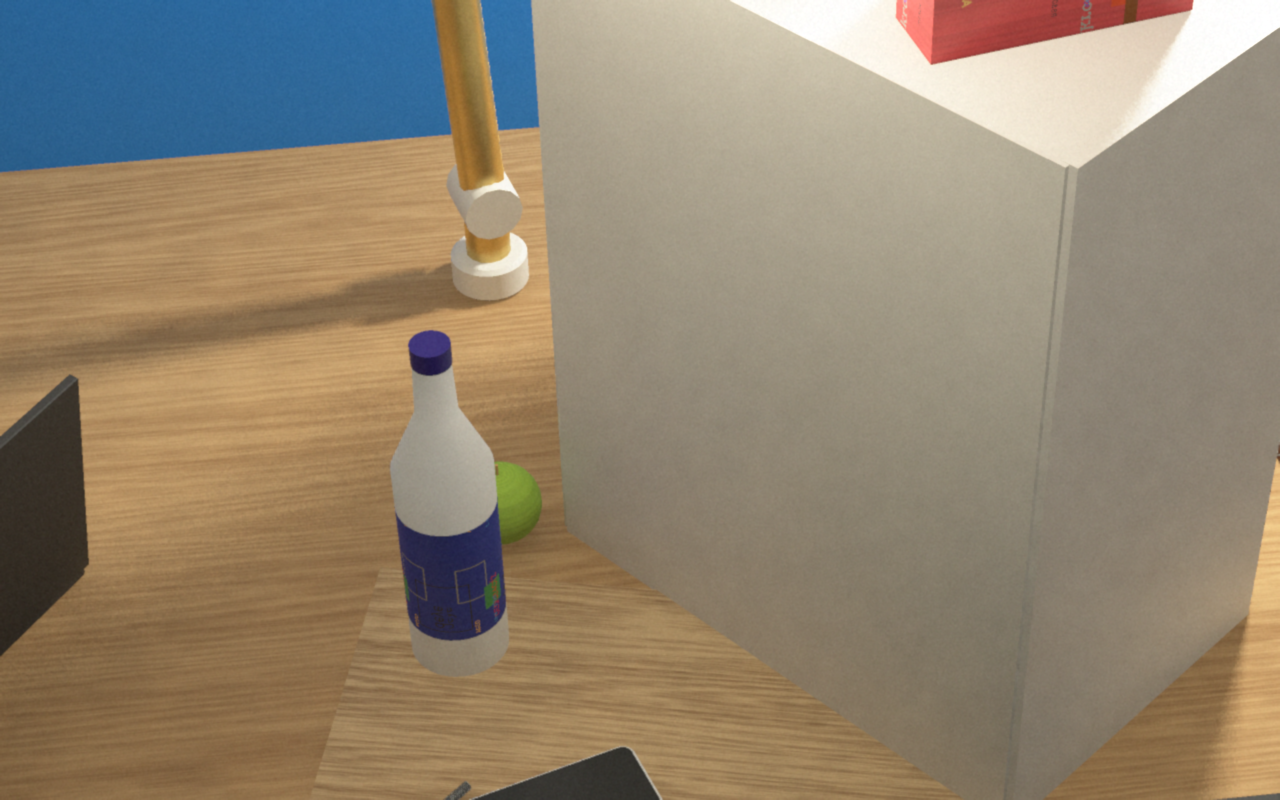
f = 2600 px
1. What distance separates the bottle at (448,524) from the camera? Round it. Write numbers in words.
one hundred eighty-nine centimetres
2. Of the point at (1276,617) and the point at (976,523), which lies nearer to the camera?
the point at (976,523)
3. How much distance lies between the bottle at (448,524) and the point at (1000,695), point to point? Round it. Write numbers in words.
forty-two centimetres
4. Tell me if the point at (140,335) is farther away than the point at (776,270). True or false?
true
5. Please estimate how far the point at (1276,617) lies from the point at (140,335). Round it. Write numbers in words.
one hundred one centimetres
